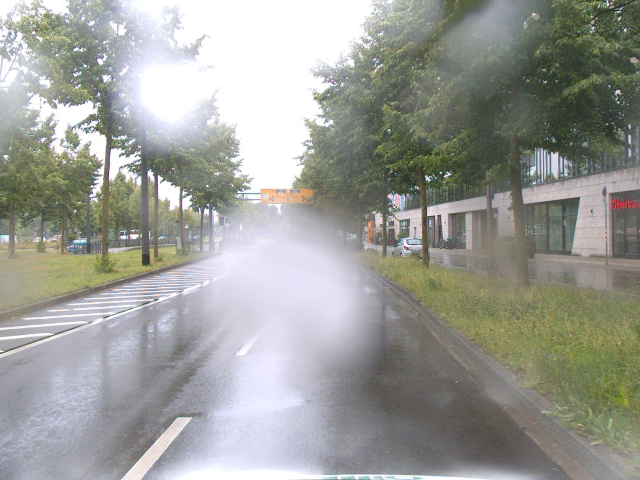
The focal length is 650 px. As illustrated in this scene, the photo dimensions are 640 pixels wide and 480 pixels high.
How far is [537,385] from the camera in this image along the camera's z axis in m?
6.24

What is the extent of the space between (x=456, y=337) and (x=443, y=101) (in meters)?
7.38

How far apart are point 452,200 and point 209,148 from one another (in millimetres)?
33893

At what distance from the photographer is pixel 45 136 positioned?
139 feet

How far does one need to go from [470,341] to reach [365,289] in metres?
50.1

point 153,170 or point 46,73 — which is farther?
point 153,170

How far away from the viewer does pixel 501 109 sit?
54.8 feet

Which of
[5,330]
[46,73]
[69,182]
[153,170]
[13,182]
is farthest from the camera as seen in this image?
[69,182]

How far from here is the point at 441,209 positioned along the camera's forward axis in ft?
240

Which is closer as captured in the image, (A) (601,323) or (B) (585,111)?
(A) (601,323)

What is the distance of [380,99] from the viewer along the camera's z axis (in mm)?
24431

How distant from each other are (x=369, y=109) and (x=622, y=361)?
19.5 m

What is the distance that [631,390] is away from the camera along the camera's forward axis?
4.97m

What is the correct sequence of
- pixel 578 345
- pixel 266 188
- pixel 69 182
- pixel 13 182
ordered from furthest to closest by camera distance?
1. pixel 266 188
2. pixel 69 182
3. pixel 13 182
4. pixel 578 345

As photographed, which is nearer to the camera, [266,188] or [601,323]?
[601,323]

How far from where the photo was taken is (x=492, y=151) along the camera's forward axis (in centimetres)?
1664

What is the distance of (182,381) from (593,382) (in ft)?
13.8

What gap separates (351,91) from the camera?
24525mm

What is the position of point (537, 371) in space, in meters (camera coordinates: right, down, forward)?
(2.22, 1.27, 6.52)

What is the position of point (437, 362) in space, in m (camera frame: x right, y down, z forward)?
(1.49, 1.47, 8.14)

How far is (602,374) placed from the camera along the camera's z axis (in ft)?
18.8

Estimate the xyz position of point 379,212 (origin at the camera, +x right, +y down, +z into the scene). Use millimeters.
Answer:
(3256, -1462, 35293)

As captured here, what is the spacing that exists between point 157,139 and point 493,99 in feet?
65.7
